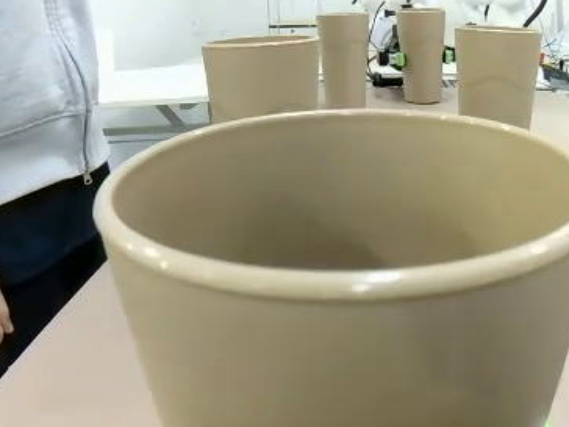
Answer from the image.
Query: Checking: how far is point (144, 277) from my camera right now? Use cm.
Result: 6.5 centimeters
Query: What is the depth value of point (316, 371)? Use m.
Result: 0.060 meters
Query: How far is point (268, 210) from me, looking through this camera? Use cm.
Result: 12.1 centimeters
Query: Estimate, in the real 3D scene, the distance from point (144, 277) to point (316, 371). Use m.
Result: 0.023 meters
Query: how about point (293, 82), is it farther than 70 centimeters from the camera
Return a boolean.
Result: false
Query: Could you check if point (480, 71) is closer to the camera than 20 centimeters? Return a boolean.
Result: false
